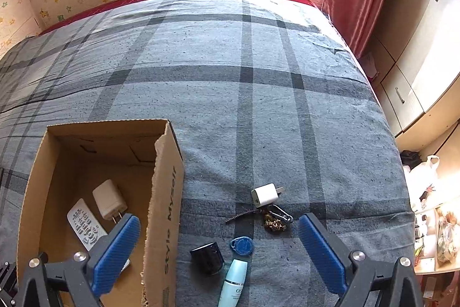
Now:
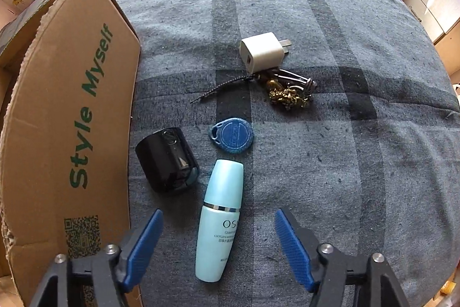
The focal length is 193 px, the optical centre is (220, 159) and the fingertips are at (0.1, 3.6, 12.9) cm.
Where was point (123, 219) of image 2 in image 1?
[174, 285]
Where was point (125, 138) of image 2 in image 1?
[177, 238]
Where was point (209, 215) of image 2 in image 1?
[227, 286]
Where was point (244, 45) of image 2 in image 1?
[255, 192]
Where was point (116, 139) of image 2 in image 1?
[175, 240]
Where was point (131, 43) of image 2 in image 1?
[181, 170]
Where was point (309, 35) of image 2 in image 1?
[296, 179]
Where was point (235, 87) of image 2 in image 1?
[246, 215]
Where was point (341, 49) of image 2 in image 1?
[315, 187]
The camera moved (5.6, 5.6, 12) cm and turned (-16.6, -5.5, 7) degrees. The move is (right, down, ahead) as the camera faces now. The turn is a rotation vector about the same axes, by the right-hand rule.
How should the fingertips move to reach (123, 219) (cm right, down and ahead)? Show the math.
In image 1: (174, 285)
Lens distortion: noticeable, but triangulation still works here
Corrected for the turn = (174, 285) rotated by (16.6, 5.5, -7) degrees = (208, 218)
Disparity in x = 208 - 123 = 85 px
Pixels from centre = 208 - 220 = -12 px
Depth = (focal length · move right - pixels from centre · move ahead) / disparity = (193 · 5.6 - (-12) · 12) / 85 = (1080.8 - (-144)) / 85 = 1224.8 / 85 = 14.4 cm
Right of the camera ≈ -8.2 cm
Down from the camera ≈ 5.1 cm
Offset = (right, down, depth) - fingertips = (-8.2, 5.1, 14.4) - (0.1, 3.6, 12.9) = (-8.3, 1.5, 1.5) cm
Between the fingers? no
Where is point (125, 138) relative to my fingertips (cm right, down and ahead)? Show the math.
In image 1: (177, 238)
Lens distortion: too large to triangulate
Depth ≈ 14.9 cm
Right of the camera ≈ -8.1 cm
Down from the camera ≈ -1.7 cm
Offset = (right, down, depth) - fingertips = (-8.1, -1.7, 14.9) - (0.1, 3.6, 12.9) = (-8.2, -5.3, 2.0) cm
Between the fingers? no
